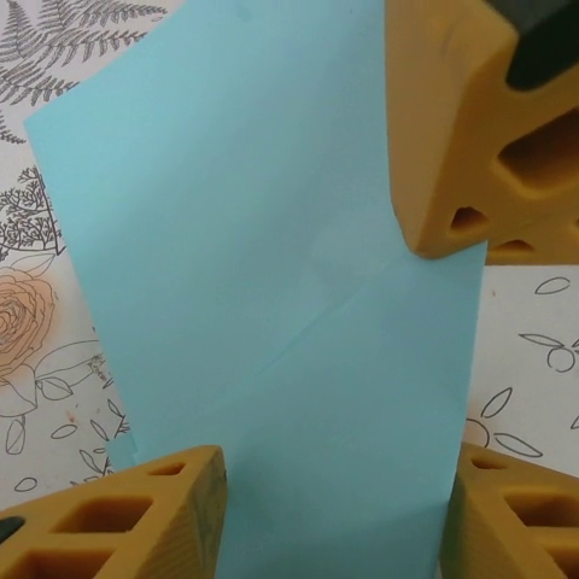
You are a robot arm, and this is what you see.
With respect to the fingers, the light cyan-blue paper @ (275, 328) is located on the left.
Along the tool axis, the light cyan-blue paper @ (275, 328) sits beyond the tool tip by 2.0 cm.
